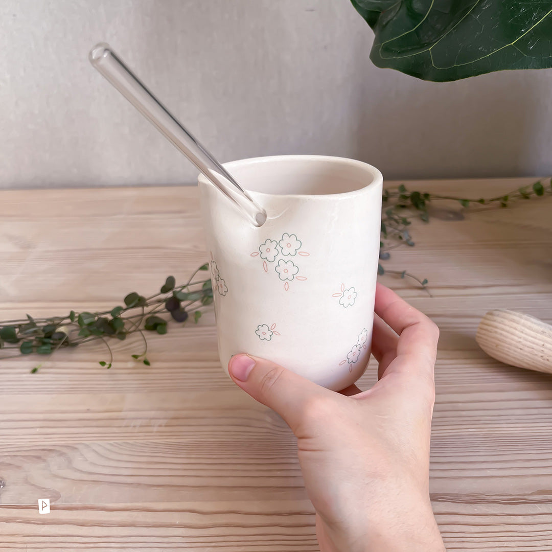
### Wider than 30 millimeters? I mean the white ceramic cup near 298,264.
yes

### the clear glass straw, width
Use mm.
8 millimeters

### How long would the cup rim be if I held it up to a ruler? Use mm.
93 millimeters

